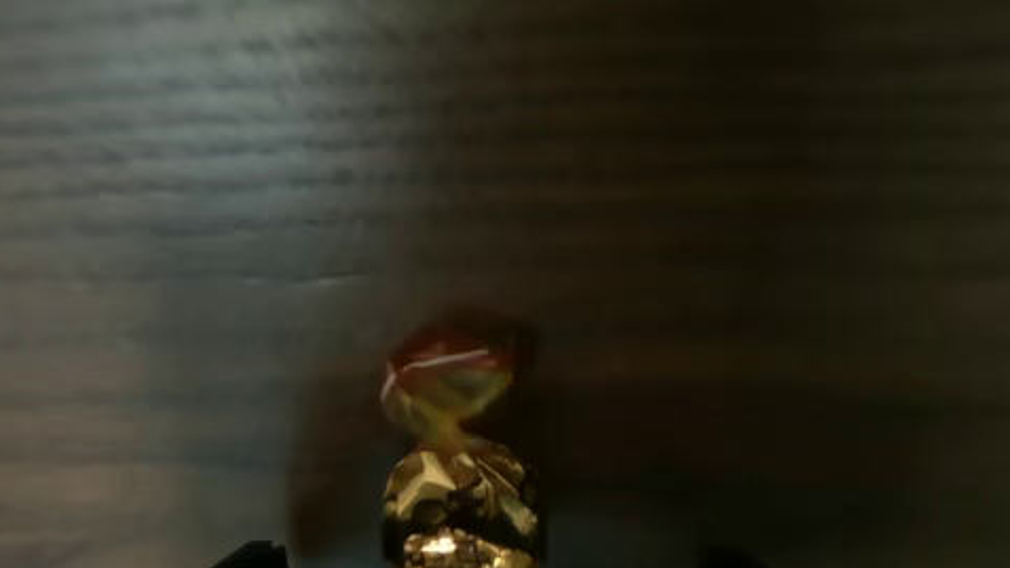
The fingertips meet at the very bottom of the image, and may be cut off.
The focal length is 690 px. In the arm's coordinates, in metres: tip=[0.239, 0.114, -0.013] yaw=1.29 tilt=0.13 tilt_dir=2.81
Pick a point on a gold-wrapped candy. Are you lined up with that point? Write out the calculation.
Gold-wrapped candy: pixel (457, 503)
Spot straight below the gripper: (503, 548)
Error right in the picture ~ -0.007 m
Error up in the picture ~ 0.013 m
Picture right, in the arm's axes = (cos(yaw), sin(yaw)) = (cos(1.29), sin(1.29)) = (0.277, 0.961)
Picture up, in the arm's axes = (-sin(yaw), cos(yaw)) = (-0.961, 0.277)
Move = error right * picture right + error up * picture up = -0.007 * (0.277, 0.961) + 0.013 * (-0.961, 0.277) = (-0.014, -0.003) m
Goal = tip + move = (0.239, 0.114) + (-0.014, -0.003) = (0.225, 0.111) m
Distance to move = sqrt((-0.014)**2 + (-0.003)**2) = 0.014 m
Lined up (within 0.02 m)? 0.014 < 0.02, so yes
